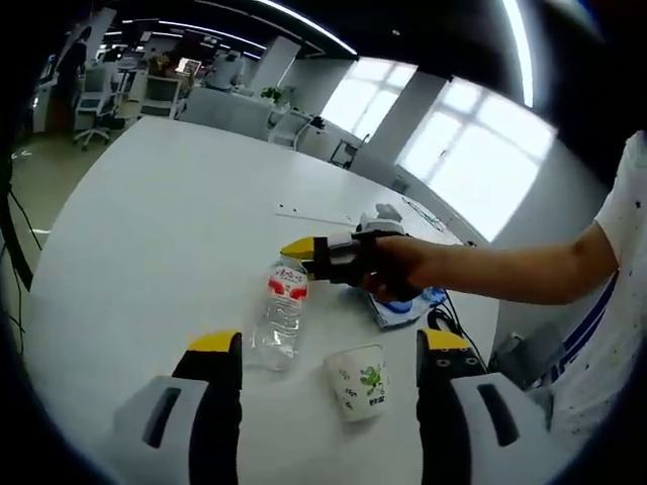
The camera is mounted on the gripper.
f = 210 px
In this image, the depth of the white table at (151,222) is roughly 23.9 cm.
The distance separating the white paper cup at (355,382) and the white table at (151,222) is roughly 34.9 cm.
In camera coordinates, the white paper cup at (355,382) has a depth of 18.0 cm.
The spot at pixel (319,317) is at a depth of 29.0 cm.
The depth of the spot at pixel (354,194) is 89.7 cm.
